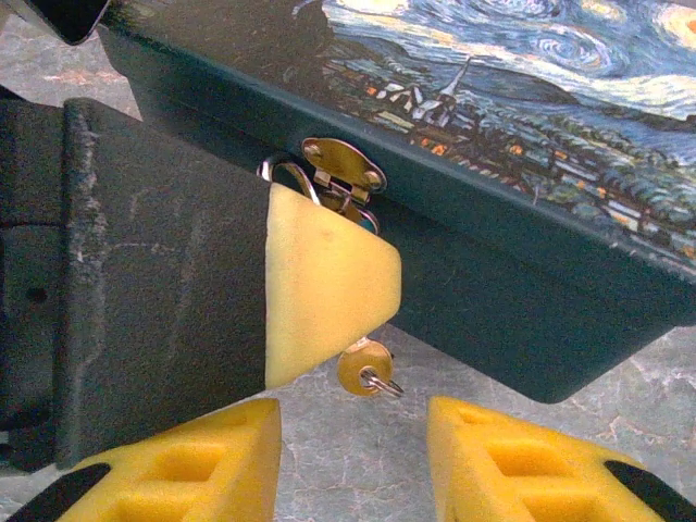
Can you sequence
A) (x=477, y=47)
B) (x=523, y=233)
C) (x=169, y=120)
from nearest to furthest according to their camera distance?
(x=523, y=233), (x=477, y=47), (x=169, y=120)

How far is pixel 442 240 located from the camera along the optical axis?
109 mm

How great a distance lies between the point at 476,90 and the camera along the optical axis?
0.105 metres

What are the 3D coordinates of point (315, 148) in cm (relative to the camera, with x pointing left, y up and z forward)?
(0.9, 2.6, 10.3)

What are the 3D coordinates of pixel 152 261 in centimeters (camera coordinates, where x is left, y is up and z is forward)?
(3.0, -0.1, 6.3)

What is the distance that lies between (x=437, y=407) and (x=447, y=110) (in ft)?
0.220

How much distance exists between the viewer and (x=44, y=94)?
271 mm

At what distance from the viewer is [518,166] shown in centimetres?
9.2

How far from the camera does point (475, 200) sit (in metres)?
0.092

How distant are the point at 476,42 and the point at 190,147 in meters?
0.088

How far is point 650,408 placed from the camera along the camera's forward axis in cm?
18.2

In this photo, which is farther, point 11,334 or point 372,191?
point 372,191

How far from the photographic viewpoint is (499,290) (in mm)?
112

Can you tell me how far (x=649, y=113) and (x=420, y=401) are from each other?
0.480ft

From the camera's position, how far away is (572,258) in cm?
8.9

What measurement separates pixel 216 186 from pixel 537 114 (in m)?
0.078

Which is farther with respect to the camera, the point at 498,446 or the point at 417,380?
the point at 417,380
